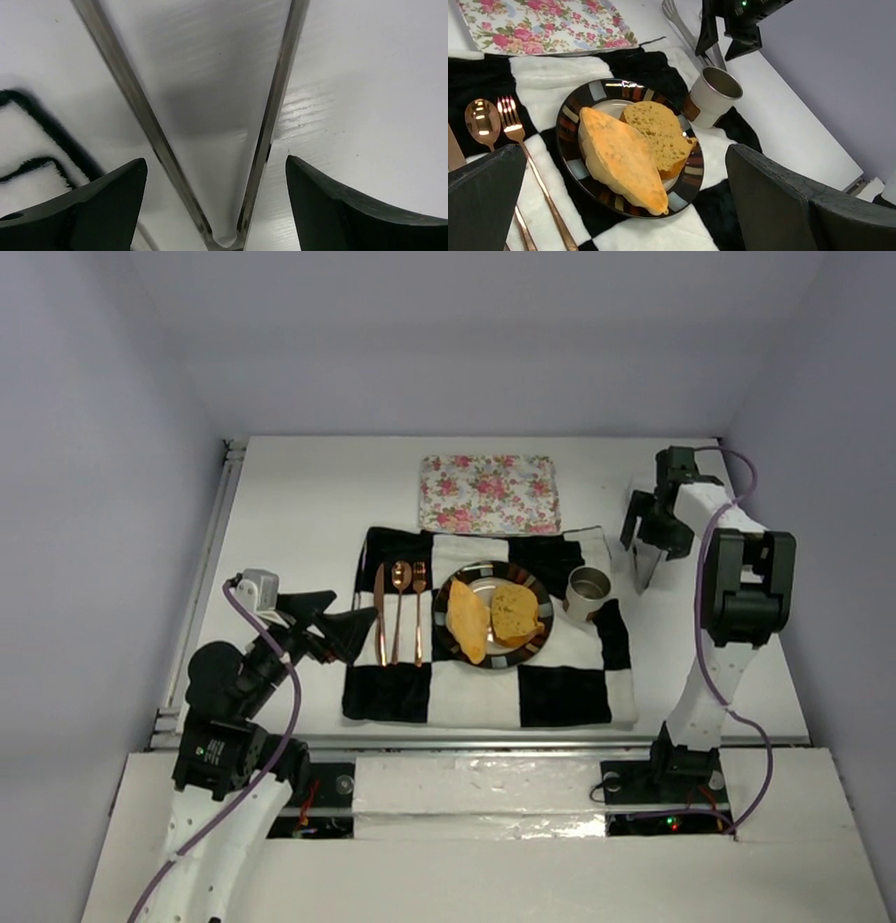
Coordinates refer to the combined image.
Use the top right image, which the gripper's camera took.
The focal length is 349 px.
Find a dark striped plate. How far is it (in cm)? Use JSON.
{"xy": [573, 154], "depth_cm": 43.0}
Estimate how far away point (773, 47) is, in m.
0.89
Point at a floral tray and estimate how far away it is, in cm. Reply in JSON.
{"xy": [537, 6], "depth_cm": 61.2}
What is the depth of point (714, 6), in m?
0.65
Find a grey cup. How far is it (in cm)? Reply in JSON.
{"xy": [713, 95], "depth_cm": 53.8}
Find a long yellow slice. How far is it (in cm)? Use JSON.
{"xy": [622, 159], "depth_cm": 41.5}
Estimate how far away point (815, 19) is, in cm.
80.4
